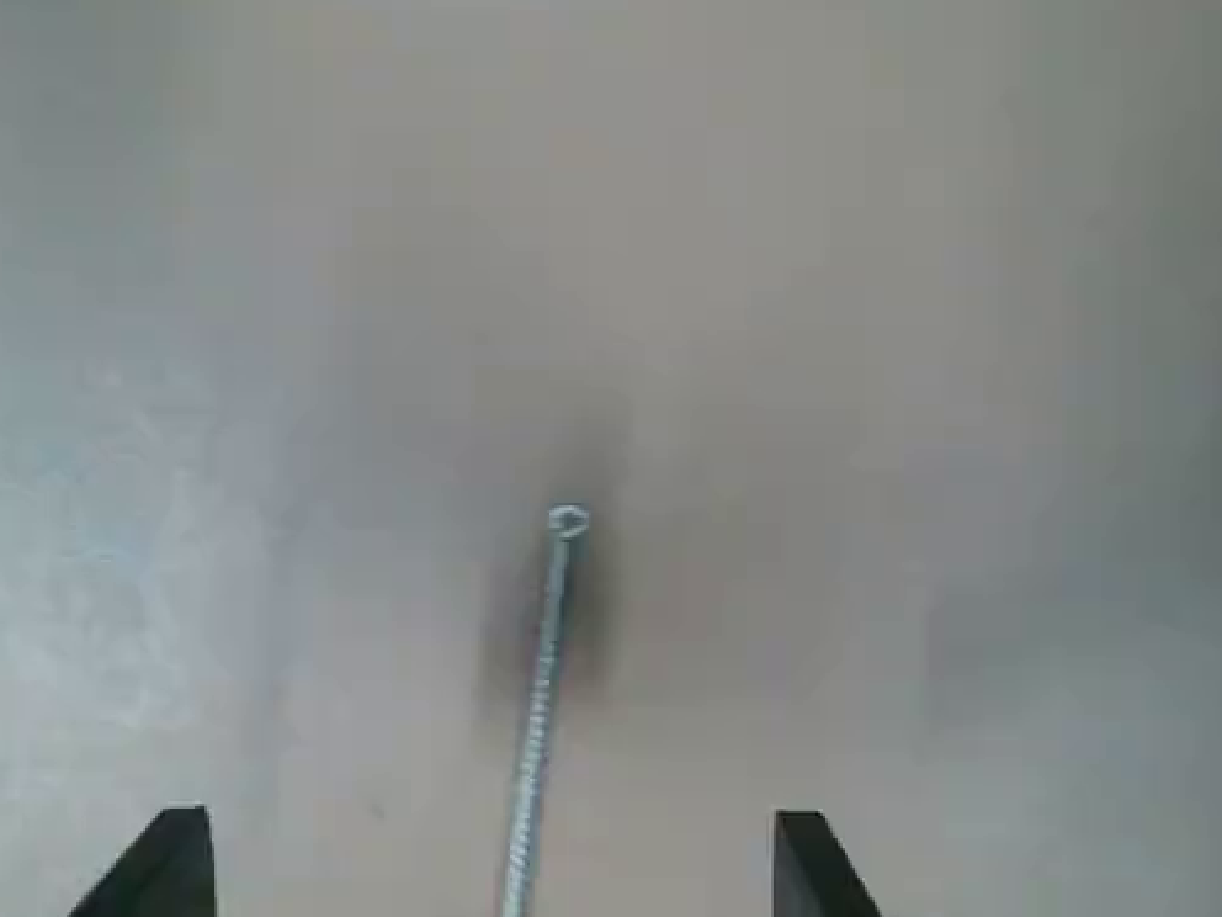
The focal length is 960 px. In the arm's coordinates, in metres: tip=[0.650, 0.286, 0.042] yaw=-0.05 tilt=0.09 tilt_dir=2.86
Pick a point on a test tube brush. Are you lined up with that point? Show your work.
Test tube brush: pixel (530, 733)
Spot straight below the gripper: (527, 738)
Offset right in the picture ≈ 0.000 m
Offset up in the picture ≈ 0.001 m
Picture right, in the arm's axes = (cos(yaw), sin(yaw)) = (cos(-0.05), sin(-0.05)) = (0.999, -0.050)
Picture up, in the arm's axes = (-sin(yaw), cos(yaw)) = (0.050, 0.999)
Move = offset right × picture right + offset up × picture up = 0.000 × (0.999, -0.050) + 0.001 × (0.050, 0.999) = (0.000, 0.001) m
New position = tip + move = (0.650, 0.286) + (0.000, 0.001) = (0.650, 0.287) m
Length of the move = √(0.000² + 0.001²) = 0.001 m
Lined up (within 0.02 m)? 0.001 < 0.02, so yes
